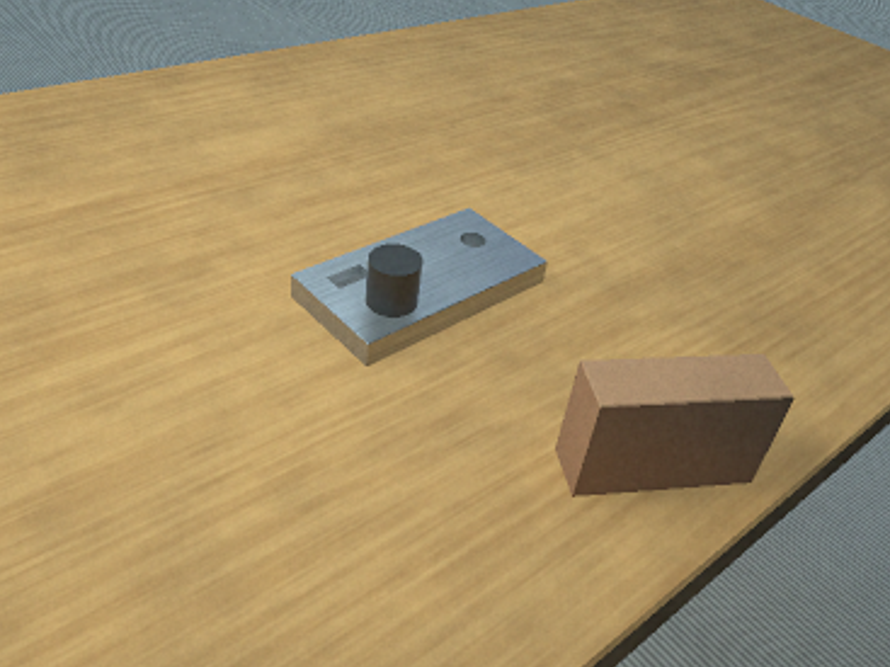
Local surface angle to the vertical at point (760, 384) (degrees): 89 degrees
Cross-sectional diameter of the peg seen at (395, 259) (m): 0.030 metres
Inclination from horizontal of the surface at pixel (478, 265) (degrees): 0 degrees
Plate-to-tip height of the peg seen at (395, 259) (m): 0.029 metres
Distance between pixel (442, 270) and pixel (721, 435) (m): 0.192 metres
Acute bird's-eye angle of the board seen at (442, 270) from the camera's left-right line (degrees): 41 degrees
